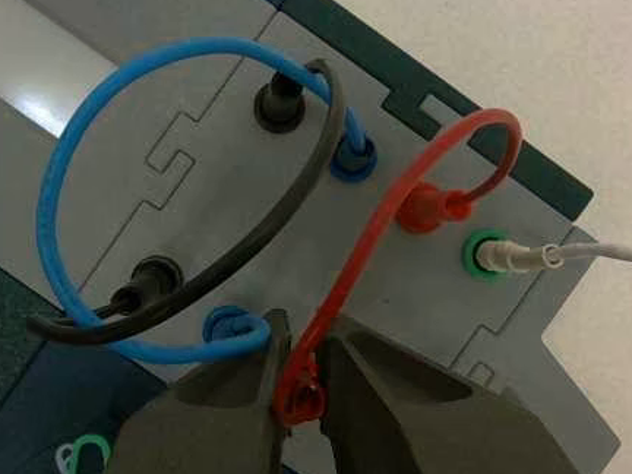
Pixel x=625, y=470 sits 27.5 cm from the camera.
